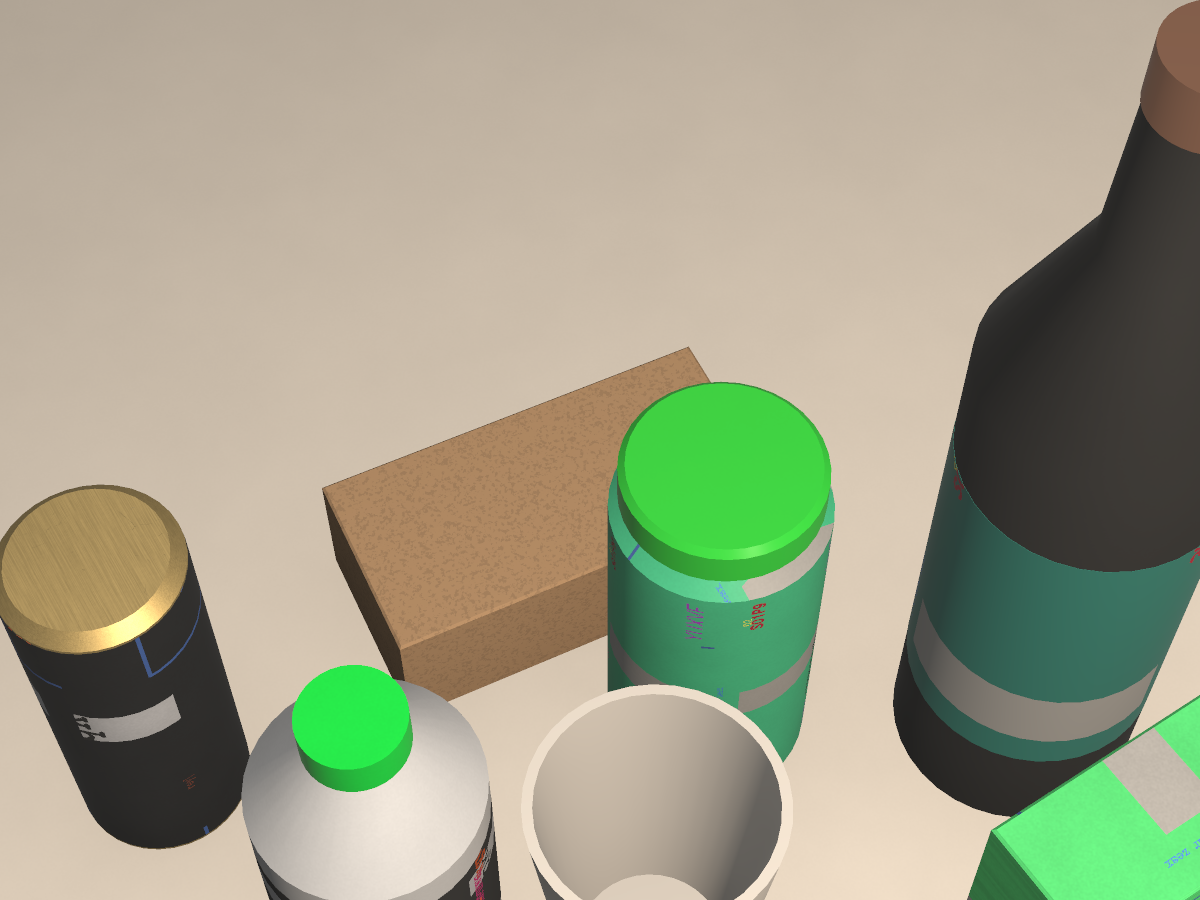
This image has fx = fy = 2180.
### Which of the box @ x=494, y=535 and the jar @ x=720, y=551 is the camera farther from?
the box

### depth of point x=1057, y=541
56 cm

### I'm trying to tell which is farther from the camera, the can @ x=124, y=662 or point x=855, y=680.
point x=855, y=680

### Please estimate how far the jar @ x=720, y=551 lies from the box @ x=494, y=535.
14 cm

